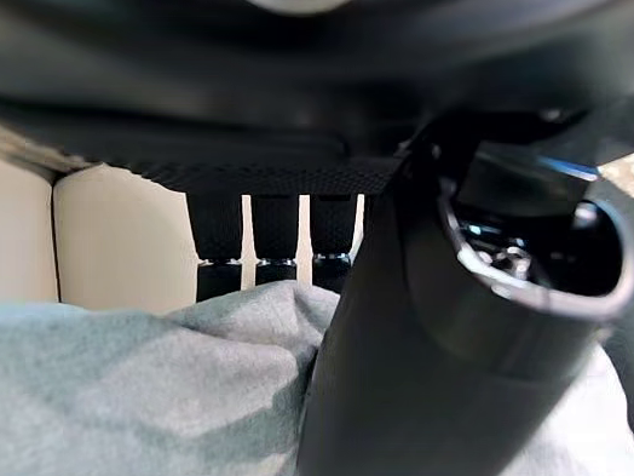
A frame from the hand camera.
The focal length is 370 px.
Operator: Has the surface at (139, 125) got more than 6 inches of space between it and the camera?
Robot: no
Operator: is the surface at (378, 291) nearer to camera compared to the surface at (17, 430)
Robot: yes
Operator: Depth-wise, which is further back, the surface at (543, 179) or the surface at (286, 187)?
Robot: surface at (286, 187)
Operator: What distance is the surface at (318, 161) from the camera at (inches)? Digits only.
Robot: 2.9
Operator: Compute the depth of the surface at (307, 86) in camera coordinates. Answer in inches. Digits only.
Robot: 2.3
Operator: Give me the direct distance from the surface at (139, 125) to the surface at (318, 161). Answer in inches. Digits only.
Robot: 1.3
